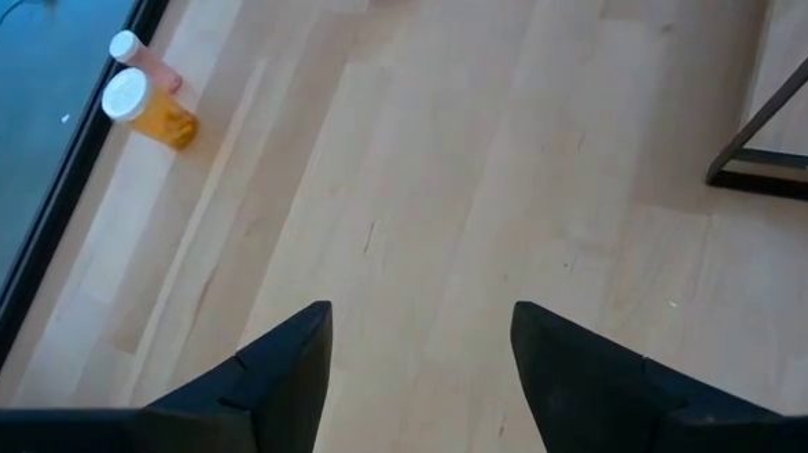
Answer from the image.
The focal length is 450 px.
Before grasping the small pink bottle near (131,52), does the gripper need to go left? yep
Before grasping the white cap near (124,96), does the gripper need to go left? yep
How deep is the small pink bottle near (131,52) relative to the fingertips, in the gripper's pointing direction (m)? 0.320 m
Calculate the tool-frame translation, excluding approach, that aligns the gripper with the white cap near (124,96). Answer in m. 0.219 m left; 0.052 m up
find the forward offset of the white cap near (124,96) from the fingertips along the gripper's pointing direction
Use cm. 28.3 cm
